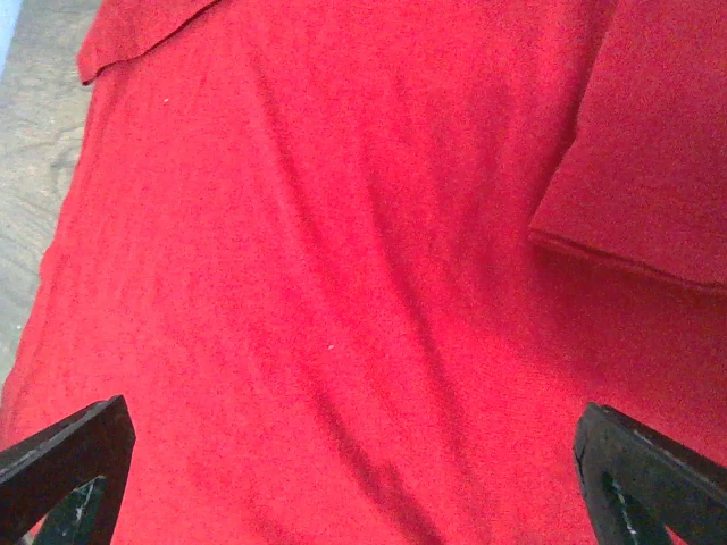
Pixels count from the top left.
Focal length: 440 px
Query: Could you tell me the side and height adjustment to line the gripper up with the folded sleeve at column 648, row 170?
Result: Right by 92mm, up by 40mm.
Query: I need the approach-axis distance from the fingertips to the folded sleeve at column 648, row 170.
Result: 76mm.
